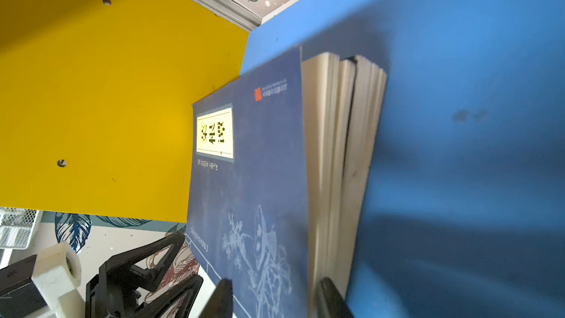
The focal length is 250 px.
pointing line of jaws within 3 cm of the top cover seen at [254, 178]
Yep
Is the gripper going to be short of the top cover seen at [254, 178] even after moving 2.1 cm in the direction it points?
Yep
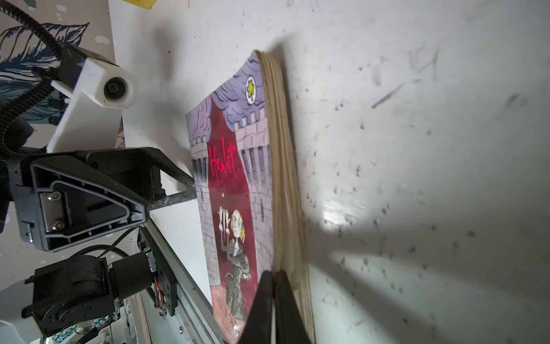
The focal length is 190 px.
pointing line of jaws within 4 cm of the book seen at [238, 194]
Yep
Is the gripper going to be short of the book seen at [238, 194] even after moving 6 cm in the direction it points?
Nope
